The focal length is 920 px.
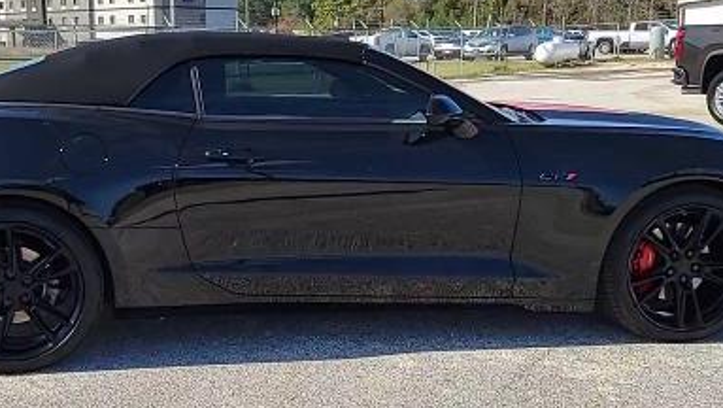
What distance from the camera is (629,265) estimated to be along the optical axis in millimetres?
4264

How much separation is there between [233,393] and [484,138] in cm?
154

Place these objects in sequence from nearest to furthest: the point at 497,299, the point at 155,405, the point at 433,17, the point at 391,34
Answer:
the point at 155,405, the point at 497,299, the point at 391,34, the point at 433,17

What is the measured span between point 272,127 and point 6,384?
1530 mm

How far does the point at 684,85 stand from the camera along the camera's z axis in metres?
14.3

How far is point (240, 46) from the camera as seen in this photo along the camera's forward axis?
402 cm

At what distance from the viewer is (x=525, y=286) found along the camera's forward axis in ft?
13.6

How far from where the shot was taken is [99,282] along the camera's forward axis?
150 inches

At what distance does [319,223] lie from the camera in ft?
12.9

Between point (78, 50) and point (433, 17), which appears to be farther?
point (433, 17)

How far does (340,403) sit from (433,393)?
0.39m

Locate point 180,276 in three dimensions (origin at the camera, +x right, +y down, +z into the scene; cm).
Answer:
(-77, 31, 388)

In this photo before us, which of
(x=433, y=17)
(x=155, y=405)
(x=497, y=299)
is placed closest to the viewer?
(x=155, y=405)

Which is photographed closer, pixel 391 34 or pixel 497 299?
pixel 497 299

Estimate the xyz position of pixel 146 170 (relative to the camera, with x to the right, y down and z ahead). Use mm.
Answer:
(-891, -137, 3765)

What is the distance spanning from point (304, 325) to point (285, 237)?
0.71 m

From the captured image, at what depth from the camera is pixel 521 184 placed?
4070 millimetres

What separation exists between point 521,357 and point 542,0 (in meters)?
71.8

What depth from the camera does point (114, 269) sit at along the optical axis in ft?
12.5

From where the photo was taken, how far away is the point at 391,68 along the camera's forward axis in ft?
13.5

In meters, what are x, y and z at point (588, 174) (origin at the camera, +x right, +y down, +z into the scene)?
(0.98, -0.13, 4.13)

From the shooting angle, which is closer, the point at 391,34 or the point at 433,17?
the point at 391,34

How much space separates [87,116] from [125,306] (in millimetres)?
826
